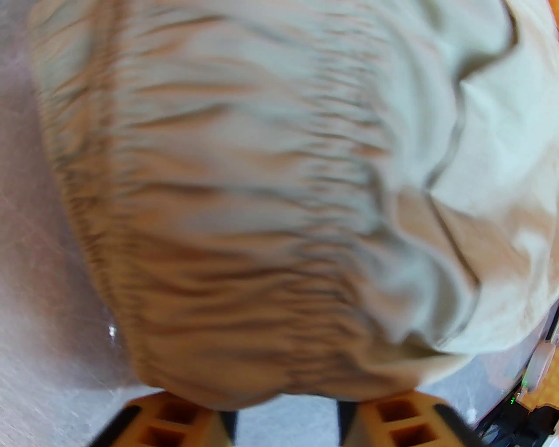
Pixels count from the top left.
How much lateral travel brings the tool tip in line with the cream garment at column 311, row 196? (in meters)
Approximately 0.012 metres to the right.
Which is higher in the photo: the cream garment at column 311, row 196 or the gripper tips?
In the photo, the cream garment at column 311, row 196 appears higher than the gripper tips.
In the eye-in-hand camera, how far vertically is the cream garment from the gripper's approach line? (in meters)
About 0.062 metres up.
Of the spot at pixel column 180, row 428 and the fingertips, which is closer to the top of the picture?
The fingertips are closer to the top edge than the spot at pixel column 180, row 428.
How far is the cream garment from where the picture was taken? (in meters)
About 0.060 metres.
